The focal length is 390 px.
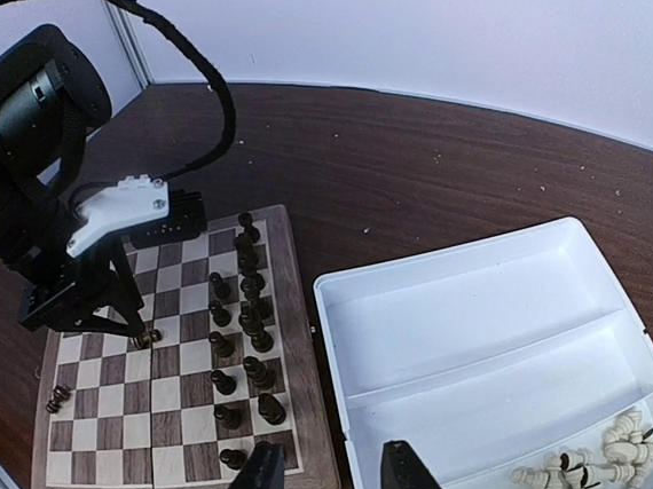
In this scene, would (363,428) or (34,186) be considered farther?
(363,428)

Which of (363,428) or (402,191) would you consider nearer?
(363,428)

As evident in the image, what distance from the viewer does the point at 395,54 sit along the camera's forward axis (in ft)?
1.82

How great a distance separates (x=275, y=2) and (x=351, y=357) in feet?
1.84

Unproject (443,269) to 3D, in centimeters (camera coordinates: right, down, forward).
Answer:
(10.8, 2.3, 34.6)

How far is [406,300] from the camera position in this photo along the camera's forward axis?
0.34 metres

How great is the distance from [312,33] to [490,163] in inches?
14.20

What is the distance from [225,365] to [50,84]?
0.800ft

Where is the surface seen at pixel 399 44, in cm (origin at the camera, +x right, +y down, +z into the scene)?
(11.2, -30.9, 53.9)

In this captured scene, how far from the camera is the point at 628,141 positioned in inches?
18.16

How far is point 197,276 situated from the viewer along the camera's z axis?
1.200ft

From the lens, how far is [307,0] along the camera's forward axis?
0.54 m

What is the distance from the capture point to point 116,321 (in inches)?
11.71

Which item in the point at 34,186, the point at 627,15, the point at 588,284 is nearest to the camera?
the point at 34,186

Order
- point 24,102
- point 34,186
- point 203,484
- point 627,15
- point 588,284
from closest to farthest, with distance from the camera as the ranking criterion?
point 24,102
point 34,186
point 203,484
point 588,284
point 627,15

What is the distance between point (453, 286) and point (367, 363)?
109mm

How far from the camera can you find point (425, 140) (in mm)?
498

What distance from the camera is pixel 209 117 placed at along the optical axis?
61.2cm

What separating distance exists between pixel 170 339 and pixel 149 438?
9.2 centimetres

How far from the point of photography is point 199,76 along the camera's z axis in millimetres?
730

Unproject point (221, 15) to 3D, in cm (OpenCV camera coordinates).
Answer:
(-19.0, -41.8, 60.8)

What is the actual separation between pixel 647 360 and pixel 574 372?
0.07m

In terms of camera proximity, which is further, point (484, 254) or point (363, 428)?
point (484, 254)
